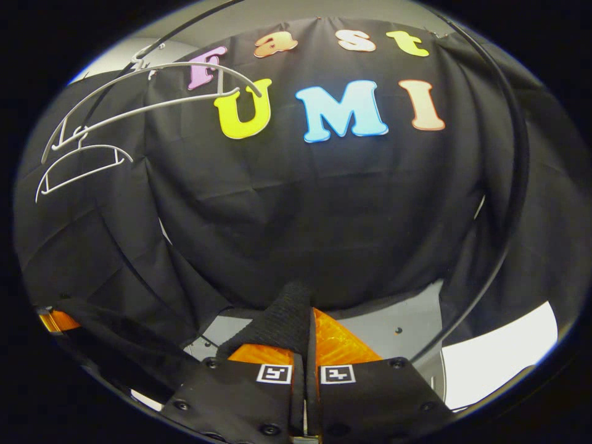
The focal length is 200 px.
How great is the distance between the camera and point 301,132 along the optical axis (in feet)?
2.366

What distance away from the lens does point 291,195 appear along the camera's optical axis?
0.827 metres

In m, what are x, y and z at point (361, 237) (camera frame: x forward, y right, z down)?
(0.861, 0.296, 0.081)

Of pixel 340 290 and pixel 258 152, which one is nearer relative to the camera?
pixel 258 152

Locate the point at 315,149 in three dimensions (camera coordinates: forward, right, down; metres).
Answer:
(0.739, 0.075, -0.329)

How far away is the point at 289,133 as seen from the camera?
0.727 m

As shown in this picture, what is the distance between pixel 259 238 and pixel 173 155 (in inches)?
26.23

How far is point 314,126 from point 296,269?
75.8 centimetres

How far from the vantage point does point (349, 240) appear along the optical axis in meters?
0.874

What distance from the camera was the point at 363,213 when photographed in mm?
813

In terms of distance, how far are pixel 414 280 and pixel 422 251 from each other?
0.801ft

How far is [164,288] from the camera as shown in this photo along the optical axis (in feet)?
2.971

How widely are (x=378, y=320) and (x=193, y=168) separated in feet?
4.489

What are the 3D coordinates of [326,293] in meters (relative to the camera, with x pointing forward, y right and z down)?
(1.017, 0.166, 0.451)

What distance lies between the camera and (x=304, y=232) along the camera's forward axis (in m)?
0.887

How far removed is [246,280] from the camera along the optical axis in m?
1.025

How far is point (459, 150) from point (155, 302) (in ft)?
6.089

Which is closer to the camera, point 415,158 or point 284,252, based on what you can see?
point 415,158

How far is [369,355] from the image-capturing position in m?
0.071

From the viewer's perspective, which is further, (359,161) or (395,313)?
(395,313)

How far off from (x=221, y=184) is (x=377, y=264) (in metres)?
0.866
